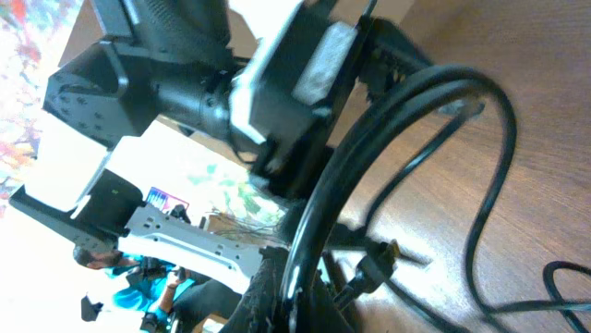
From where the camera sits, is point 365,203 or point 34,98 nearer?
point 365,203

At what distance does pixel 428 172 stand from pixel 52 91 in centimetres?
47.4

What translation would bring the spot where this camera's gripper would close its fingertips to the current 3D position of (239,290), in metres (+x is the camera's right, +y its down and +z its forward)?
(-0.077, 0.146, 0.337)

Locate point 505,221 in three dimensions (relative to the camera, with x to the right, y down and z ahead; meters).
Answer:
(0.238, 0.062, 0.333)

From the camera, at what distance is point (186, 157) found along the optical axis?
7.478 feet

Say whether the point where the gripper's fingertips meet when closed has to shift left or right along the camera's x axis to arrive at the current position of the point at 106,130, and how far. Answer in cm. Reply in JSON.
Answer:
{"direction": "left", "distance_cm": 13.5}

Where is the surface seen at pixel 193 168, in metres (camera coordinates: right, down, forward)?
(-0.769, 0.024, 2.315)

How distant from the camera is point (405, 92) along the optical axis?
0.234 feet

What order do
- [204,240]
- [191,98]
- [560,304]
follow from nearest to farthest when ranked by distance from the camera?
[191,98]
[560,304]
[204,240]

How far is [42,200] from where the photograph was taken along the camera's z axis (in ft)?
1.078

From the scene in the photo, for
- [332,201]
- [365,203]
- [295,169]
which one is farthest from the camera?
[365,203]

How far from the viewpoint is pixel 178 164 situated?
89.99 inches

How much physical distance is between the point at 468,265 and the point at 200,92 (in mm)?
344

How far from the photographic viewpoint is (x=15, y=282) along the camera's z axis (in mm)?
2269

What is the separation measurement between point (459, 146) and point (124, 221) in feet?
1.605

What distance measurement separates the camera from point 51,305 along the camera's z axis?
234.5 centimetres

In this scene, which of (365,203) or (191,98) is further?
(365,203)

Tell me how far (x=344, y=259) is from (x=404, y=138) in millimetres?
258

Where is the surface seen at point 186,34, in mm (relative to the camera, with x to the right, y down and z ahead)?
(-62, -77, 176)

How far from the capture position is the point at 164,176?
2.298 metres

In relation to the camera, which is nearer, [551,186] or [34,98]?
[551,186]

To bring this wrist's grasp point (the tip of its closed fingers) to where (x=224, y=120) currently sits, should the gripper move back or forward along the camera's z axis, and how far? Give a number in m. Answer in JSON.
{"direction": "forward", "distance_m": 0.095}

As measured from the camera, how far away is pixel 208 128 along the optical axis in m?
0.200

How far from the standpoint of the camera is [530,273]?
11.34 inches

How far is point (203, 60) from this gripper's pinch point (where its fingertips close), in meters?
0.150

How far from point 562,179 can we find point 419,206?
0.183 metres

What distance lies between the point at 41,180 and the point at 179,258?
0.187 metres
